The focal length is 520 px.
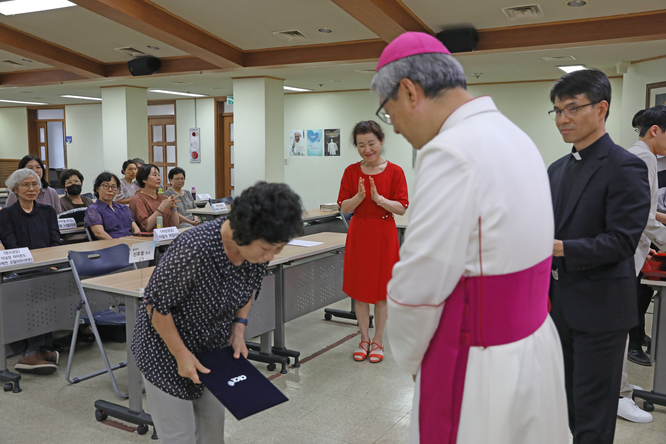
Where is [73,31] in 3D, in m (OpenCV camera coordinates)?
(-3.66, -2.68, 7.32)

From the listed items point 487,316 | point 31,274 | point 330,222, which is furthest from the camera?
point 330,222

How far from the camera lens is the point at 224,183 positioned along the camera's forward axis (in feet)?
43.4

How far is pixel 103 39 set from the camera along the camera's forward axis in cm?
764

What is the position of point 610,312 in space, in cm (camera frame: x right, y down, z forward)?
(101, 33, 188)

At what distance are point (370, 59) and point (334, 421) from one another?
220 inches

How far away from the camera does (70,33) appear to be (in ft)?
24.4

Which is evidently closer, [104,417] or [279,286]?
[104,417]

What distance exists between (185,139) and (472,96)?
13.1 m

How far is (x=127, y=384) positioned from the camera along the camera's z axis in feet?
11.5

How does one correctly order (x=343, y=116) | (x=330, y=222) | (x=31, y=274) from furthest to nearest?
(x=343, y=116), (x=330, y=222), (x=31, y=274)

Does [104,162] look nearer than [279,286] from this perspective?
No

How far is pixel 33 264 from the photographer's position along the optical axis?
3.47 meters

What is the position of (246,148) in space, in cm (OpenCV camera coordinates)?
(-157, -134, 941)

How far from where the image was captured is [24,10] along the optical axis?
6.36 metres

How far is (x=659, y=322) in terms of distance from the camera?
301 cm

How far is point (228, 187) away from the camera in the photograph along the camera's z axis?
13.3 metres

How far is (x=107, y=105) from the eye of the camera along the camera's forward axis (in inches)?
433

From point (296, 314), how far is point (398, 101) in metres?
3.08

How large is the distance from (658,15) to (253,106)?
6170mm

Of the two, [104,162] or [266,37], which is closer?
[266,37]

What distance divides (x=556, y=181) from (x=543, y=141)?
8.41 m

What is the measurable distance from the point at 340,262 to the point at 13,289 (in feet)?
8.07
